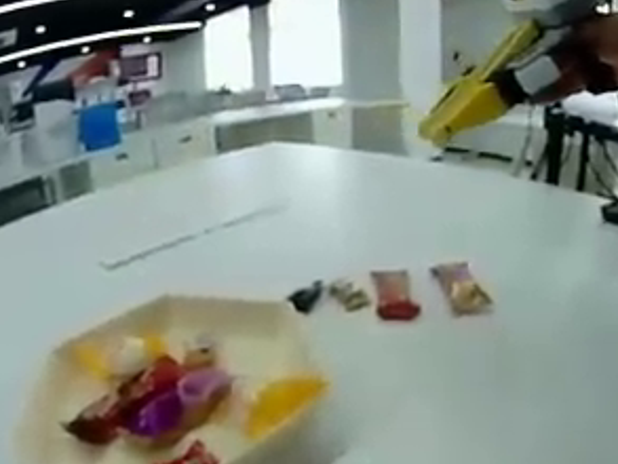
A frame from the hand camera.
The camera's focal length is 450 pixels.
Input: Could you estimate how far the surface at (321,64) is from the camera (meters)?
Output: 5.710 meters
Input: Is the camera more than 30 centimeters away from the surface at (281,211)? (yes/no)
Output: yes
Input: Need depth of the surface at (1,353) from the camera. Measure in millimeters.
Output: 365 millimeters
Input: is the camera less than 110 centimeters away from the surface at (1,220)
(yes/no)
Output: no
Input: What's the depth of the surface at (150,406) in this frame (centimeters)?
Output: 24.4 centimeters
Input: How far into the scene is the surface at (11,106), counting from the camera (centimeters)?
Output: 551.4 centimeters
